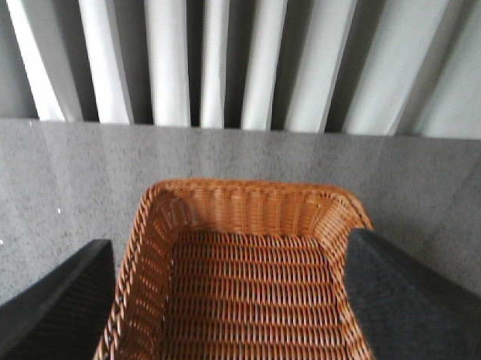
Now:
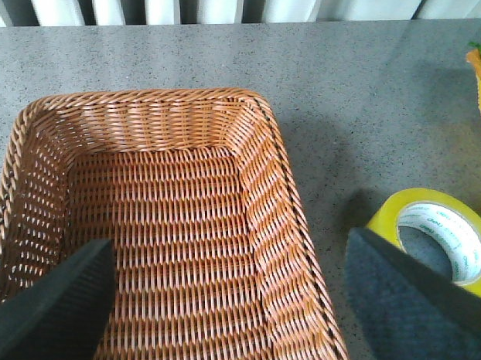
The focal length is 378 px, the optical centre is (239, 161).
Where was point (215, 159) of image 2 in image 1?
[305, 248]
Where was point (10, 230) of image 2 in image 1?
[133, 288]
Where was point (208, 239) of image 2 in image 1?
[299, 325]
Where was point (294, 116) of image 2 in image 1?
[379, 217]
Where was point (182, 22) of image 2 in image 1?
[271, 128]
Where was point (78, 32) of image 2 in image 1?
[186, 131]
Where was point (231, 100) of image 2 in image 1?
[324, 194]
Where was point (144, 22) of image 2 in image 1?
[239, 127]
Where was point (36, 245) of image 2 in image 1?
[147, 306]
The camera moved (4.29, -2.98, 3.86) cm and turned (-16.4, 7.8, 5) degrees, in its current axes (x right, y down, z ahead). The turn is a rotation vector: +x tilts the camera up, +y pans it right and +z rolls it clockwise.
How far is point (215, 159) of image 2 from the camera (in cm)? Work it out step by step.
Same point in image 1: (305, 248)
Lens distortion: small
Without the rotation = (305, 248) rotated by (16.4, -7.8, -5) degrees = (254, 134)
Shift in x = 254 - 215 = 39 px
Pixels from centre = 254 - 239 = 15 px
Depth = (focal length * move right - pixels from centre * move ahead) / shift = (378 * 4.29 - 15 * 3.86) / 39 = (1621.62 - 57.9) / 39 = 1563.72 / 39 = 40.1 cm
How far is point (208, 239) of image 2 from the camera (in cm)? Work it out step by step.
Same point in image 1: (299, 325)
Lens distortion: small
Without the rotation = (299, 325) rotated by (16.4, -7.8, -5) degrees = (253, 203)
Shift in x = 253 - 208 = 45 px
Pixels from centre = 253 - 239 = 14 px
Depth = (focal length * move right - pixels from centre * move ahead) / shift = (378 * 4.29 - 14 * 3.86) / 45 = (1621.62 - 54.04) / 45 = 1567.58 / 45 = 34.8 cm
